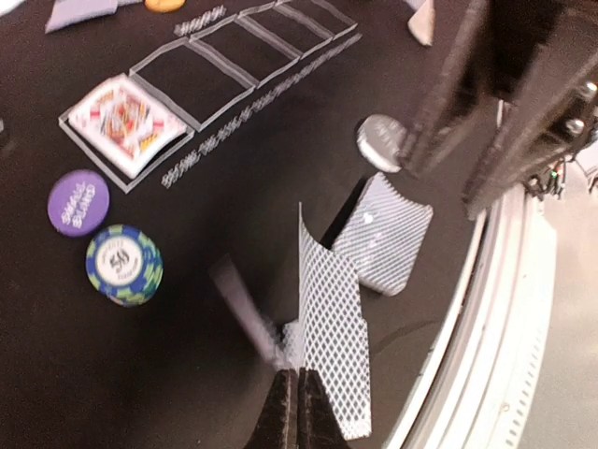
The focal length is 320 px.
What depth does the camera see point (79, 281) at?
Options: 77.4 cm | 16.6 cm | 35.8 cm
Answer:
16.6 cm
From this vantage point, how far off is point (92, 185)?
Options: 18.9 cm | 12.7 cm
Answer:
18.9 cm
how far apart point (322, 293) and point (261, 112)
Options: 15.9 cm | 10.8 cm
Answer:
15.9 cm
